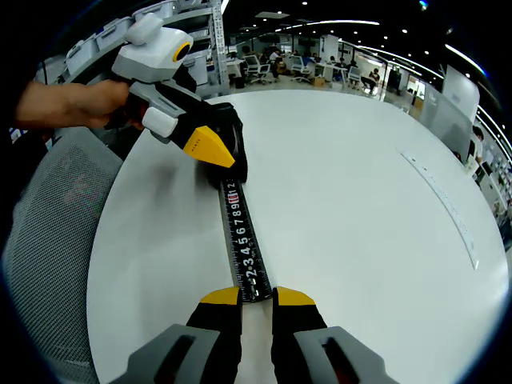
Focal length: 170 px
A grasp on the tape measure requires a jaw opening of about 2 centimetres.
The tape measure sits 12 centimetres from the camera.
